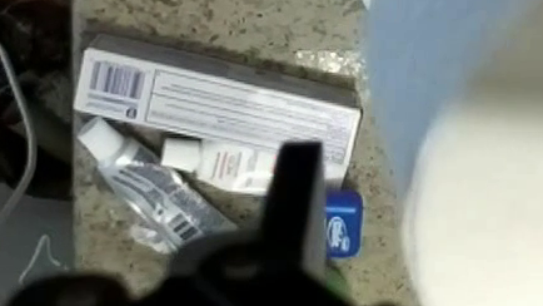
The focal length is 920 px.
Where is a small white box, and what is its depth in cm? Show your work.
Pixel: (167, 89)
Edge pixels: (81, 64), (354, 139)
Span in pixels = √((354 - 81)² + (139 - 64)²) = 283 px
Real span ≈ 14.2 cm
Depth = focal length × real span / span in pixels = 920 × 14.2 / 283 = 46.2 cm
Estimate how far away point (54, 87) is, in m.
1.115
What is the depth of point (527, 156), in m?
0.150
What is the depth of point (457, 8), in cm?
16.3
